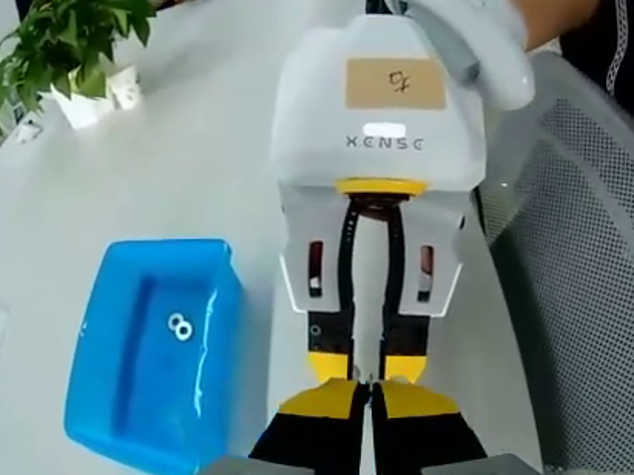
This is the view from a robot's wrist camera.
[request] Estimate how far from the lens the spot at column 224, row 324 is. A rough figure will do. Don't use digits.
[reply] Two hundred twenty-two millimetres
[request] Need depth of the spot at column 458, row 196 from the camera. A rough figure will do. Don't use digits.
[reply] One hundred thirty millimetres
[request] I'm trying to figure out how much farther back the spot at column 301, row 338 is than the spot at column 338, row 62. Any idea? A rough figure will do. Don't use digits.
[reply] One hundred fifty-seven millimetres
[request] The spot at column 448, row 107 — depth? A rough figure will do. Don't use digits.
[reply] Seventy-three millimetres
[request] Is the spot at column 215, row 104 nearer than 600 millimetres to the camera or not? True or false?
[reply] True
